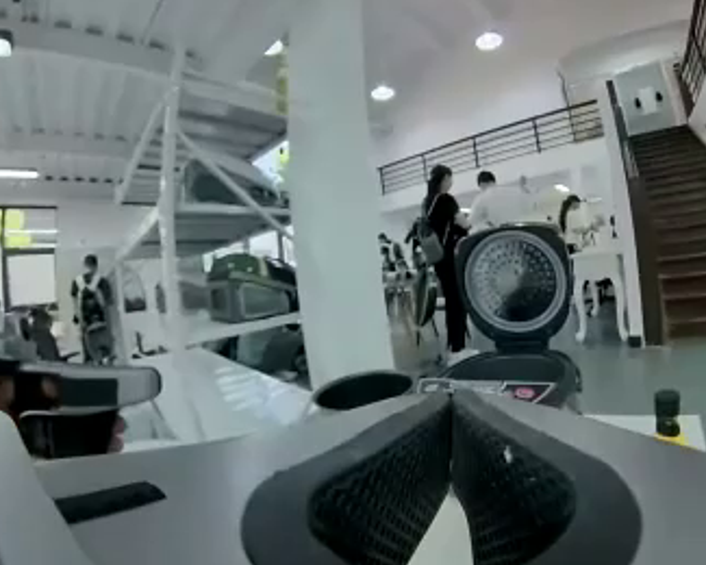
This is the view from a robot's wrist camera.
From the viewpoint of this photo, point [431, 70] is 20.1 feet away.
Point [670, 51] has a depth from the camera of 9.7 feet.
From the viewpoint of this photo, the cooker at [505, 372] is 2.1 feet away.
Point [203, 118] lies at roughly 4.2 feet from the camera.
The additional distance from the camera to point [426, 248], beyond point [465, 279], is 5.7 feet.
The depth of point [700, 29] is 5.7 feet.
